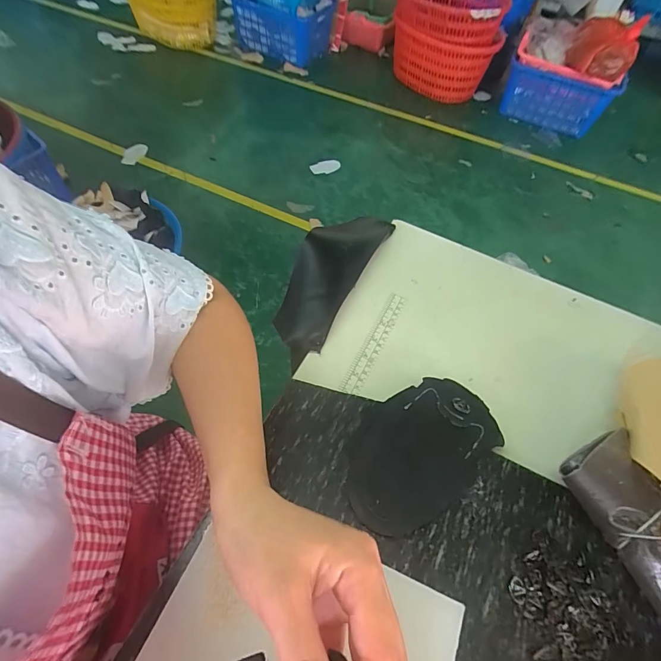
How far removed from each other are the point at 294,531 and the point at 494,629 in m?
0.217

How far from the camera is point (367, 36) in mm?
2076

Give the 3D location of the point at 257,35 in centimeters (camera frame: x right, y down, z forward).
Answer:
(-32.5, -131.8, 173.4)

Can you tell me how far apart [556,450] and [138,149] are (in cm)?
177.9

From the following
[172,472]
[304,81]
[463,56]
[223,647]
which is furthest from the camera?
[463,56]

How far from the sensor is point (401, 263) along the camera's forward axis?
20.04 inches

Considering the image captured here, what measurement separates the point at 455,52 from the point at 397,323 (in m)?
2.166

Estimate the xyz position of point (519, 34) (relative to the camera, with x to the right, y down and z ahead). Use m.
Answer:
(1.016, -1.591, 2.084)

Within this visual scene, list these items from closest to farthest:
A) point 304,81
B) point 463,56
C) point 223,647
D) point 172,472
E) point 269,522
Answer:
point 269,522 → point 223,647 → point 172,472 → point 304,81 → point 463,56

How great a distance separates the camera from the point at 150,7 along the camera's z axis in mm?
1712

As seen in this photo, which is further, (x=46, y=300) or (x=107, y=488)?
(x=107, y=488)

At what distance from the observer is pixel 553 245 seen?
5.576 ft

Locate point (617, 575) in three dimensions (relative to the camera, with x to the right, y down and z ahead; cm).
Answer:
(23.7, 20.2, 32.0)

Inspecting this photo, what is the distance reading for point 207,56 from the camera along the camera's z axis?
5.919ft

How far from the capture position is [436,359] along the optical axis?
0.436m

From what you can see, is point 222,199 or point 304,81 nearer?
point 222,199

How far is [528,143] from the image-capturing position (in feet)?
6.816

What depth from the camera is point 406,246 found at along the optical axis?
529mm

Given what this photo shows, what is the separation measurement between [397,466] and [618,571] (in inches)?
7.80

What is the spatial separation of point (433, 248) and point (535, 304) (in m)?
0.147

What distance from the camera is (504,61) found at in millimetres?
2199

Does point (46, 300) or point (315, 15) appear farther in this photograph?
point (315, 15)

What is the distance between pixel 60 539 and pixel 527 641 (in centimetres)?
32.8
